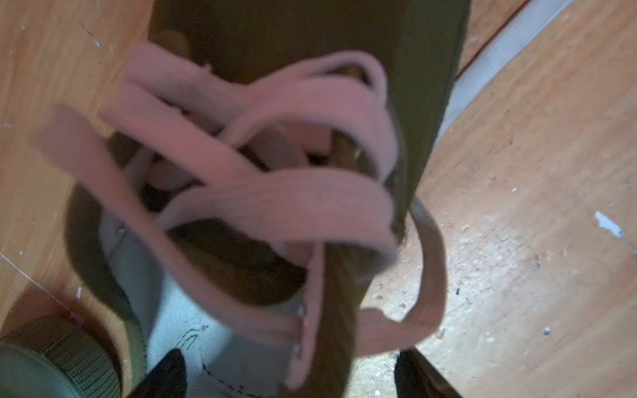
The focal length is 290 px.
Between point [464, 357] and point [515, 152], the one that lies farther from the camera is point [464, 357].
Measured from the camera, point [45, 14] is 0.15 metres away.
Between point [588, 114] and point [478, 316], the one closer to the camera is point [588, 114].
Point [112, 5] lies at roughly 0.14 metres from the camera.
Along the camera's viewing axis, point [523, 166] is 0.12 metres out.
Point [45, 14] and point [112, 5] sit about 0.05 metres from each other.
